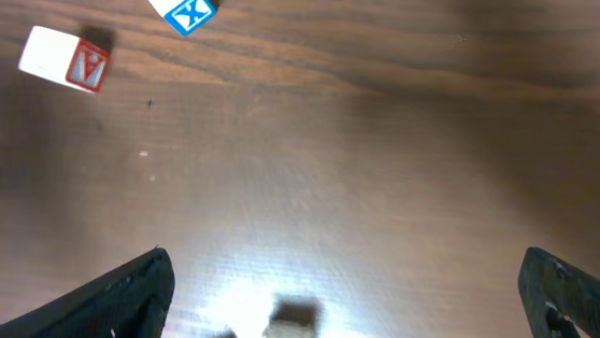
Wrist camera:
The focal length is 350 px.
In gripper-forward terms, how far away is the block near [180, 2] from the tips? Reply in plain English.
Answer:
The along-axis distance from the fingertips to the block near [180, 2] works out to 16.4 centimetres.
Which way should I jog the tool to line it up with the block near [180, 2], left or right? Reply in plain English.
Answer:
Horizontally, the block near [180, 2] is offset from the gripper to the left.
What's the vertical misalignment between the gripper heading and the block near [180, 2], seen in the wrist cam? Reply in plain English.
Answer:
For the arm to point straight at the block near [180, 2], its up/down shift in the gripper's own frame is 6.6 centimetres up.
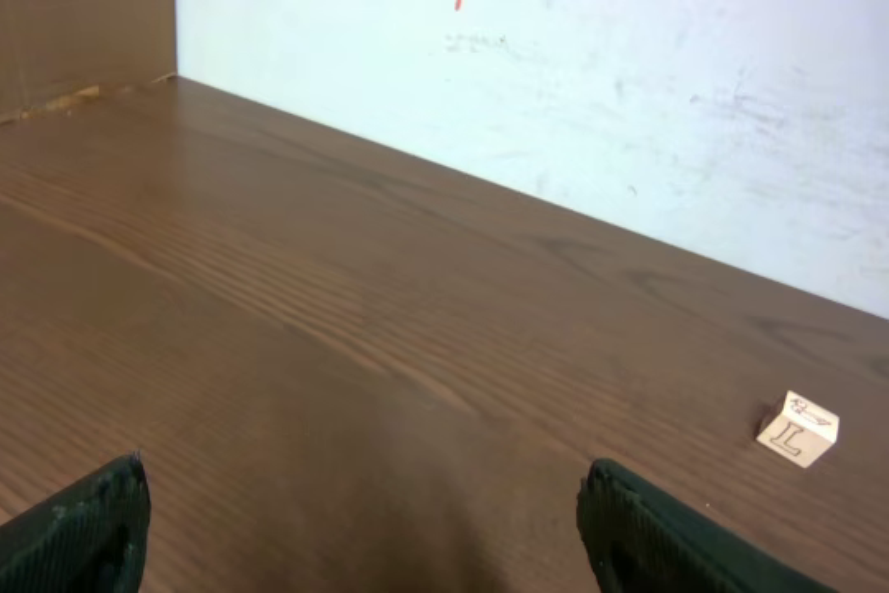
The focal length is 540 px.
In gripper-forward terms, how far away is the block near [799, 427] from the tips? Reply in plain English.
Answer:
The along-axis distance from the fingertips to the block near [799, 427] works out to 18.8 centimetres.
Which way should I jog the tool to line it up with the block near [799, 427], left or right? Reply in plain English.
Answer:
Horizontally, the block near [799, 427] is offset from the gripper to the right.
